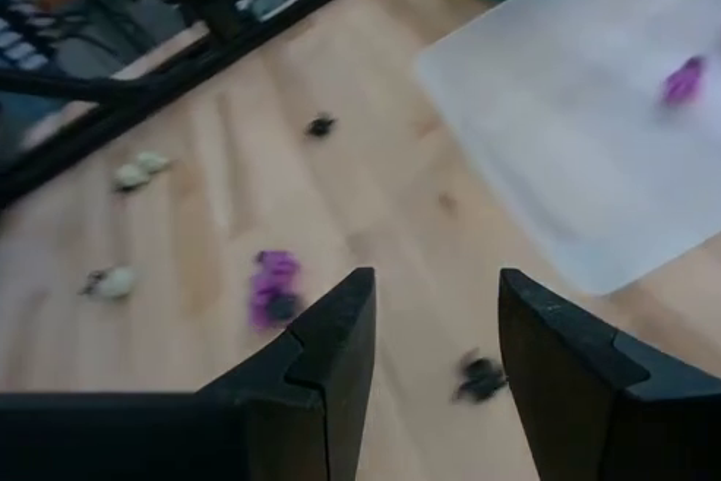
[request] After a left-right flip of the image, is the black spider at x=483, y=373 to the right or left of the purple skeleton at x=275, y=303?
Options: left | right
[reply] left
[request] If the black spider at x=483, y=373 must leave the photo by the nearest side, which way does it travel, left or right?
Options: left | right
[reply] right
